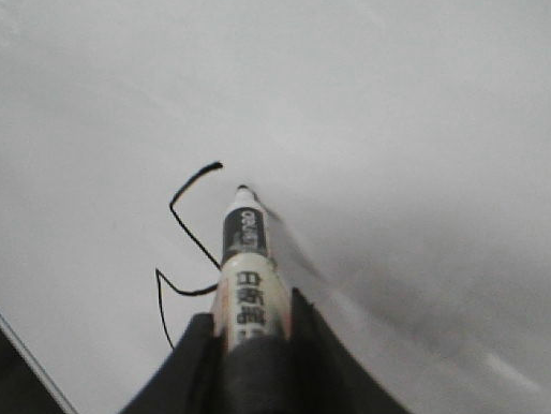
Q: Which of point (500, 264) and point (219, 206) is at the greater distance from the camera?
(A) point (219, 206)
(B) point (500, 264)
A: (A) point (219, 206)
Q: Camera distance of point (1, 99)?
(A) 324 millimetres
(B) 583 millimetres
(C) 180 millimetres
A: (A) 324 millimetres
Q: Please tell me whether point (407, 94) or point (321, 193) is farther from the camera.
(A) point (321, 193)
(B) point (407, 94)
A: (A) point (321, 193)
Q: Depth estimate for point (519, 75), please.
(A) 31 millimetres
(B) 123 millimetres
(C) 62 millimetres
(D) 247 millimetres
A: (B) 123 millimetres
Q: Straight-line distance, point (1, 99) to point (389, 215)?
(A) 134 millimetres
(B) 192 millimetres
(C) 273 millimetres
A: (C) 273 millimetres
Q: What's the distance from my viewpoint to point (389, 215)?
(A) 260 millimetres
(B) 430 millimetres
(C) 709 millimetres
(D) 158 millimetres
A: (D) 158 millimetres
